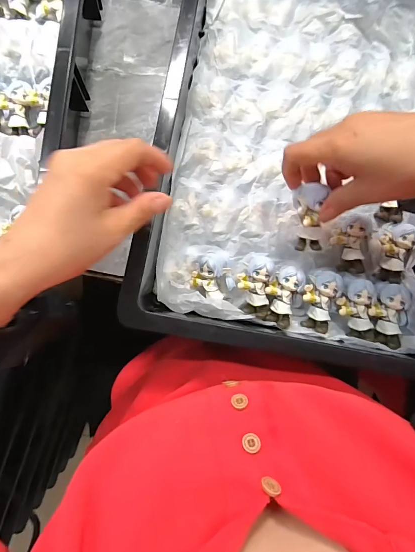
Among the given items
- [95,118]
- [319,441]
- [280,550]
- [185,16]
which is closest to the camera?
[280,550]

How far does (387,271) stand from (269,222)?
13.2 cm

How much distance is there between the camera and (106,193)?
190mm

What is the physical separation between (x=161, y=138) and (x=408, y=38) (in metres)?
0.318

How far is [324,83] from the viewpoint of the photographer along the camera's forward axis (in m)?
0.369

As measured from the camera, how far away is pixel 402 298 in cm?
33.2

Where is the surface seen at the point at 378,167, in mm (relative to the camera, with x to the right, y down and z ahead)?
(116, -76, 231)

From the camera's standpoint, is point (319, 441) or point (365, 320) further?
point (365, 320)

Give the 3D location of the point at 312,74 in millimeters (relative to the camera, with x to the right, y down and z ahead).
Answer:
(117, -231, 367)

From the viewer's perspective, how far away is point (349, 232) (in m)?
0.343

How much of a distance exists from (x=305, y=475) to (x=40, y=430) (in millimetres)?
507

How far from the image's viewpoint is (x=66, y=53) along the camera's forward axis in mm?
281

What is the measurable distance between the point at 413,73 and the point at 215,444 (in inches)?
16.98

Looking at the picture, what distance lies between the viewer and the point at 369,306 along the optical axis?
337 millimetres

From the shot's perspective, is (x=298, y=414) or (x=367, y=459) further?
(x=298, y=414)

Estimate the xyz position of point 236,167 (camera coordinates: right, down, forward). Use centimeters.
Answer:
(3.0, -12.0, 35.3)

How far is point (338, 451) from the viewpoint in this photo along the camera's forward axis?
199mm

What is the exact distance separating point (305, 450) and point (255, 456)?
0.096 ft

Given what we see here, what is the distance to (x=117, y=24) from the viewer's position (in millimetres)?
378

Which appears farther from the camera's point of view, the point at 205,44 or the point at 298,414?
the point at 205,44

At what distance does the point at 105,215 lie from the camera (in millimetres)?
191

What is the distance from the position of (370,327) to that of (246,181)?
193mm

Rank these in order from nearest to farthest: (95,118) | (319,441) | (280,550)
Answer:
1. (280,550)
2. (319,441)
3. (95,118)
